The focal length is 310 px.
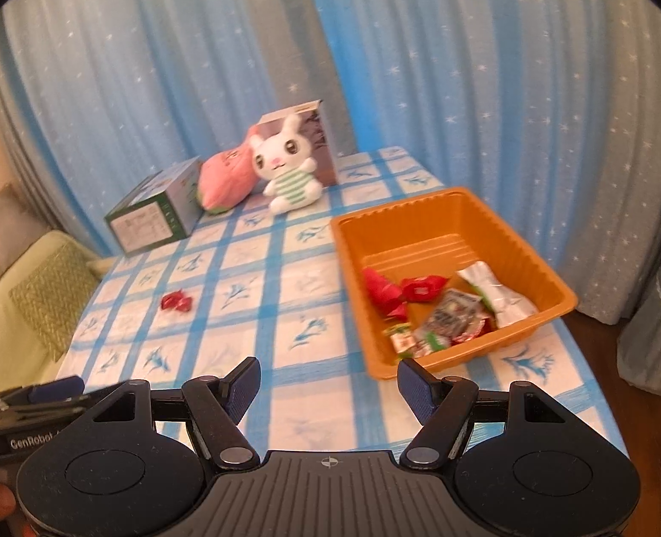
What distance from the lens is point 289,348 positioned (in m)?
0.38

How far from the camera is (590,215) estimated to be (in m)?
0.86

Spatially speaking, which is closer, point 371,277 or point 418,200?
point 371,277

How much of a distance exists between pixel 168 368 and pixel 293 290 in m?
0.22

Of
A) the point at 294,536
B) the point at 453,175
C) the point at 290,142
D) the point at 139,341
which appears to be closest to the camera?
the point at 294,536

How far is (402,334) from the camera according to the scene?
336mm

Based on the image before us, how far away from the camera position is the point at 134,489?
1.52 inches

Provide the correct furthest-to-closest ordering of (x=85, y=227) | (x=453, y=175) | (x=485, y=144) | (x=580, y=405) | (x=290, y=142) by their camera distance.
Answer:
(x=85, y=227), (x=453, y=175), (x=485, y=144), (x=290, y=142), (x=580, y=405)

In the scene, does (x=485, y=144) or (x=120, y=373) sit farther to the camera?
(x=485, y=144)

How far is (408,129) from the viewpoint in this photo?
821mm

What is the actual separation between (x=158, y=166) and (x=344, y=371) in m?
1.03

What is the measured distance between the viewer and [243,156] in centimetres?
69.1

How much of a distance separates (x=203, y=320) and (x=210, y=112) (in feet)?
2.34

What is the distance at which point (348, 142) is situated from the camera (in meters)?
0.87

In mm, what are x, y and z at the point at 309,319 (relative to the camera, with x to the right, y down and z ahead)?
(-28, 67, 415)

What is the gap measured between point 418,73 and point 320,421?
2.623ft

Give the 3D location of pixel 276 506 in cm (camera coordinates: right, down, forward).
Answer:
(-0.9, 3.9, 4.1)

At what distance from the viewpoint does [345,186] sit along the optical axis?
0.70m

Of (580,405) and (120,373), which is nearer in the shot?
(580,405)

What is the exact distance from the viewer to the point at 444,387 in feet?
0.30

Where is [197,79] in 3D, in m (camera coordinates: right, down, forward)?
(-0.397, -0.576, 0.781)

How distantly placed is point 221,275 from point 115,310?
0.862 ft

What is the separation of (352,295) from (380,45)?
72.2cm
